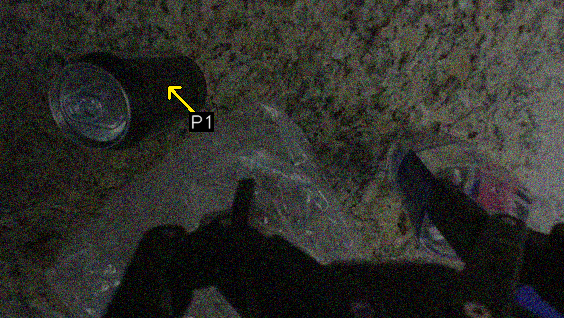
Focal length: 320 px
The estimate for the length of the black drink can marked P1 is 12 centimeters.
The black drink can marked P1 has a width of 6 centimeters.
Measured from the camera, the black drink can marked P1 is 24 centimeters away.
